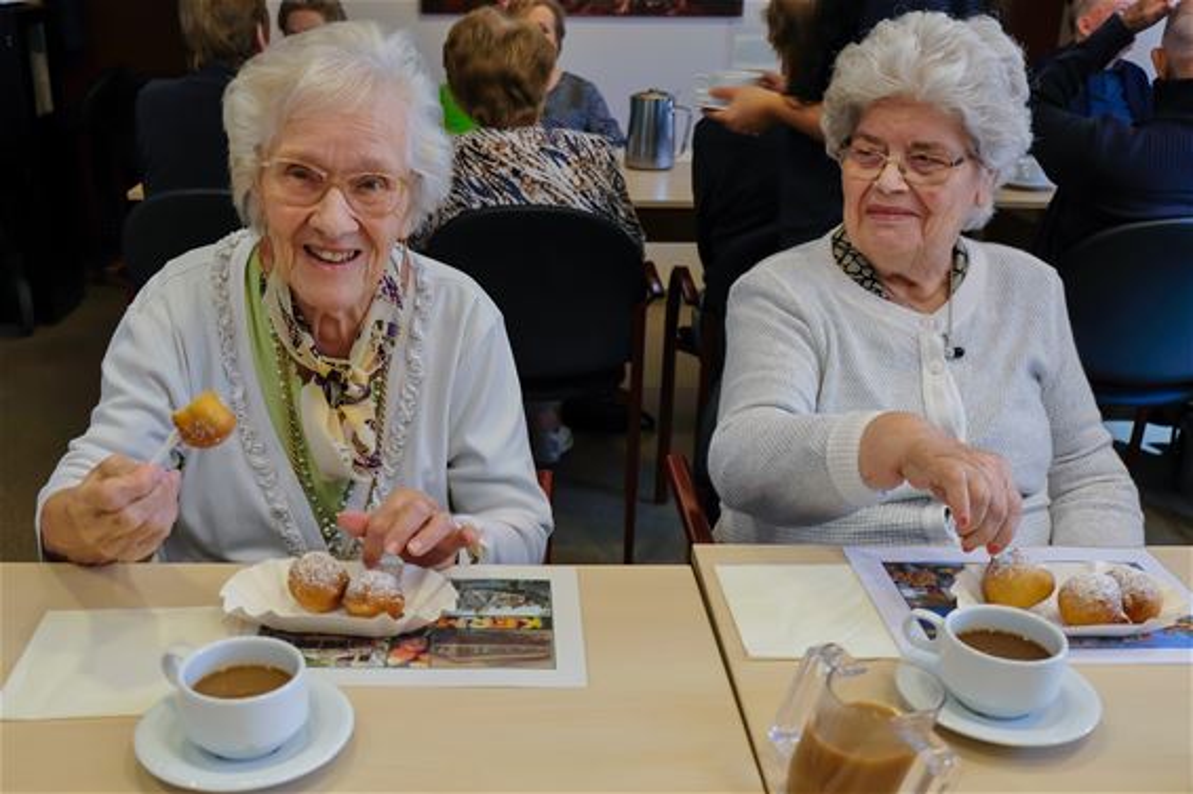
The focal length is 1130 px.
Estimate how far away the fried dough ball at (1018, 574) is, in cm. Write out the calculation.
Edges: (981, 580), (1055, 580)
Actual span ≈ 8.4 cm
Apparent span = 1055 − 981 = 74 px
Depth = focal length × actual span ÷ apparent span = 1130 × 8.4 ÷ 74 = 128.3 cm
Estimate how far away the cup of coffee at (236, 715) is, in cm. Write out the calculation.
Edges: (171, 697), (310, 697)
Actual span ≈ 11.8 cm
Apparent span = 310 − 171 = 139 px
Depth = focal length × actual span ÷ apparent span = 1130 × 11.8 ÷ 139 = 95.9 cm
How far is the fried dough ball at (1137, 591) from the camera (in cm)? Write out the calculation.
Edges: (1120, 565), (1144, 622)
Actual span ≈ 6.9 cm
Apparent span = √((1144 − 1120)² + (622 − 565)²) = 62 px
Depth = focal length × actual span ÷ apparent span = 1130 × 6.9 ÷ 62 = 125.8 cm
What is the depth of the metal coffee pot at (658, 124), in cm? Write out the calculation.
Edges: (658, 88), (658, 171)
Actual span ≈ 25.9 cm
Apparent span = 171 − 88 = 83 px
Depth = focal length × actual span ÷ apparent span = 1130 × 25.9 ÷ 83 = 352.6 cm
